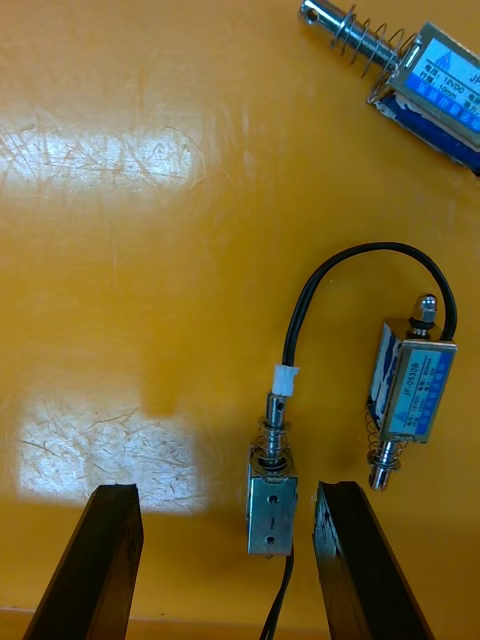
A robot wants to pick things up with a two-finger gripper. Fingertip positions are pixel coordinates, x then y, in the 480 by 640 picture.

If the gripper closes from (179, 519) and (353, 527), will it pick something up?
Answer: Yes

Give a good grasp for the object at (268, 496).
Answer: [[202, 453], [339, 456]]

